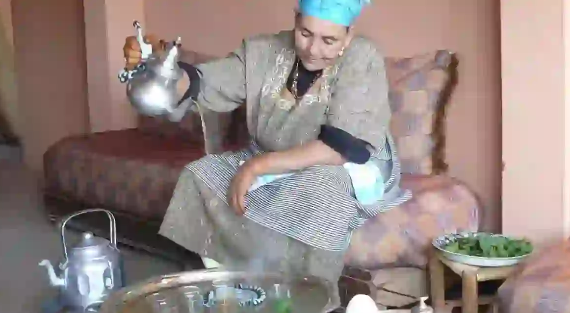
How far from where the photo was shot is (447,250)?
6.02 feet

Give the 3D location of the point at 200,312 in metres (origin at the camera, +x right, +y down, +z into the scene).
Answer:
(-0.16, 0.30, 1.35)

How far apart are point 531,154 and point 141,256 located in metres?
1.60

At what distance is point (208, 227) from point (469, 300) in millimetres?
703

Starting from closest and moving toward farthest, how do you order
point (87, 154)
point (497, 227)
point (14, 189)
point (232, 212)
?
point (232, 212)
point (497, 227)
point (87, 154)
point (14, 189)

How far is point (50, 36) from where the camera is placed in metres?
4.68

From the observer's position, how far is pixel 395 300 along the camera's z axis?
2032mm

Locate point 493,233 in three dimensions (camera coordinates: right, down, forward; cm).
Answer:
(68, 25, 227)

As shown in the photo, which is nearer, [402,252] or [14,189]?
[402,252]

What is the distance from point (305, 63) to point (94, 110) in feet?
8.12

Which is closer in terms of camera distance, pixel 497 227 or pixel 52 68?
pixel 497 227

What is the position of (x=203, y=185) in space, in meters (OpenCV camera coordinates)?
(-0.22, 0.08, 1.86)

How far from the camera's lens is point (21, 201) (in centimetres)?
401

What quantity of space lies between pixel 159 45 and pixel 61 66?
9.67ft

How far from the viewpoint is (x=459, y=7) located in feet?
7.75

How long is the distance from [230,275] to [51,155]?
223 cm

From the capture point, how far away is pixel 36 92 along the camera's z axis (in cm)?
496

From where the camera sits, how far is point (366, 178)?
182 cm

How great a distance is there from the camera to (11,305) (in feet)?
7.44

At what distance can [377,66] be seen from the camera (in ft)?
6.10

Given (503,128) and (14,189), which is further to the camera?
(14,189)

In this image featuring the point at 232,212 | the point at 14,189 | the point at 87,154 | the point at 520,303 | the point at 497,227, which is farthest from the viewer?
the point at 14,189

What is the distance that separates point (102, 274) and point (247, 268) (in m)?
0.42
